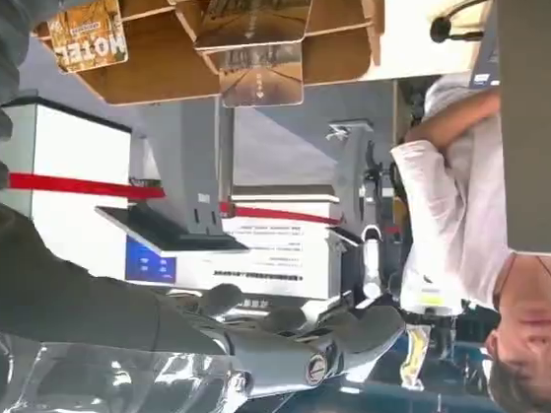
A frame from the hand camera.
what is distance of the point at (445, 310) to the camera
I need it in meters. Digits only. 2.008
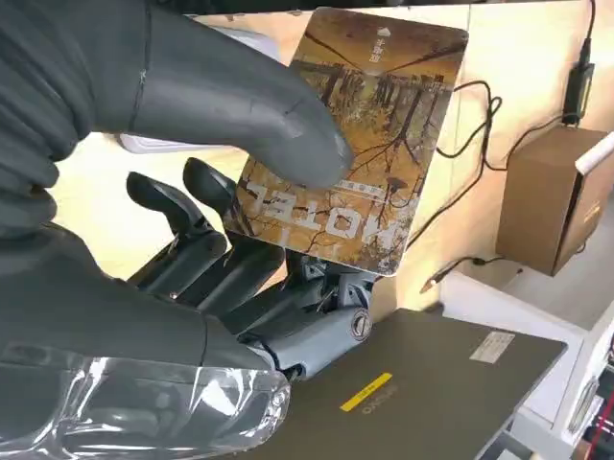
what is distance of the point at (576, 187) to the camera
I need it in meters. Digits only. 0.662
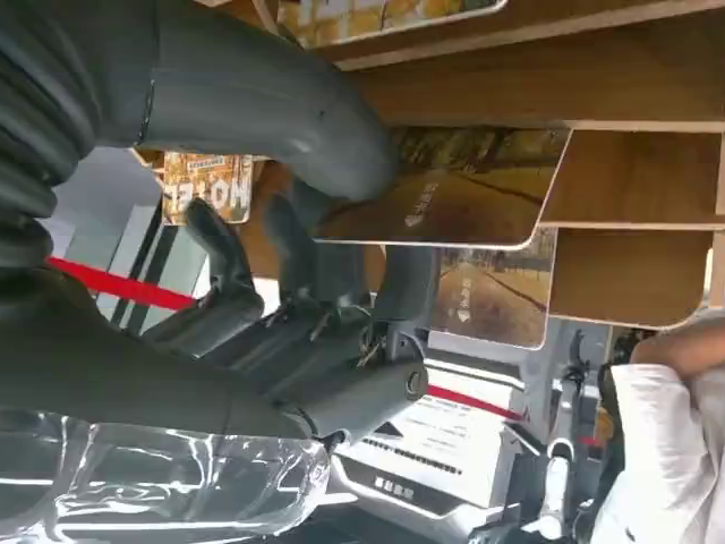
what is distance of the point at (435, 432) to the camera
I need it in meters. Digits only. 6.139
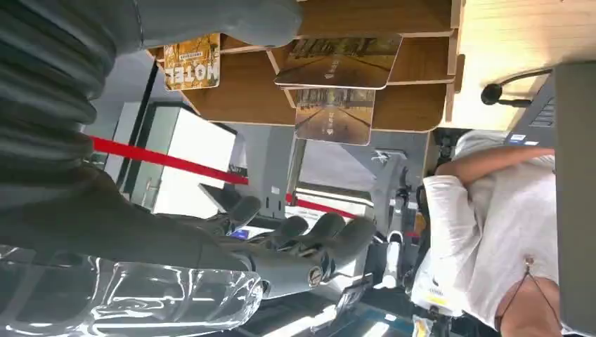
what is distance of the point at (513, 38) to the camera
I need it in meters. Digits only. 0.290
